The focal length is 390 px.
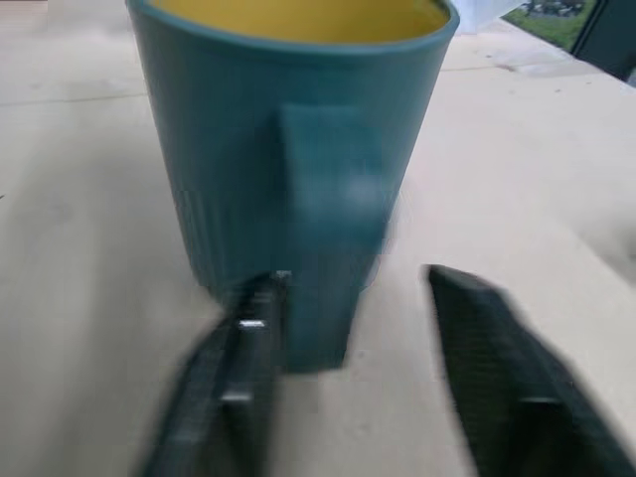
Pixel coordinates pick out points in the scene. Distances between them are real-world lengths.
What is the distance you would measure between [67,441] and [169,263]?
0.063 meters

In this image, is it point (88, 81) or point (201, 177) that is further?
point (88, 81)

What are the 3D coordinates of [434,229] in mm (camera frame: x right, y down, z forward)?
(54, -4, 175)

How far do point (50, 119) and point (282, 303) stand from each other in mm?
194

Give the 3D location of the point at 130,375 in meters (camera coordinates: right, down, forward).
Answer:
(-0.055, 0.041, 0.117)

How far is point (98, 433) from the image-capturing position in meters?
0.104

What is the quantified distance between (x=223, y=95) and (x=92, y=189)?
12.3cm

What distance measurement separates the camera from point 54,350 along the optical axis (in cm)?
11.9

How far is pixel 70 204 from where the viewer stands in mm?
163

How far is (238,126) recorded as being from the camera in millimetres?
80

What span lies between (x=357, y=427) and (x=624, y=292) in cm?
13.2

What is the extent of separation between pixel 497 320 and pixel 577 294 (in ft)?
0.374

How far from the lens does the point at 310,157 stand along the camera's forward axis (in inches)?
2.72

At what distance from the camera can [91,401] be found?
110 mm

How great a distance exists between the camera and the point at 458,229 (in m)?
0.177

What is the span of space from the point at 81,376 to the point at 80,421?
14 mm

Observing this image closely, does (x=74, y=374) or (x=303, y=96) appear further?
(x=74, y=374)

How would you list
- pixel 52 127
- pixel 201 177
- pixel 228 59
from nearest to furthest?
pixel 228 59 → pixel 201 177 → pixel 52 127

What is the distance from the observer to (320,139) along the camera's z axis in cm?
7.2

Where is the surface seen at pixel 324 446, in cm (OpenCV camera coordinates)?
(0.3, 5.7, 10.7)

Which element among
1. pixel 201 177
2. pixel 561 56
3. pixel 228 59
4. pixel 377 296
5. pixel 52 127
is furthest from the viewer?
pixel 561 56

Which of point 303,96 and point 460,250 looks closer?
point 303,96

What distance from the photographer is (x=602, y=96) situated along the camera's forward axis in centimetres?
30.5
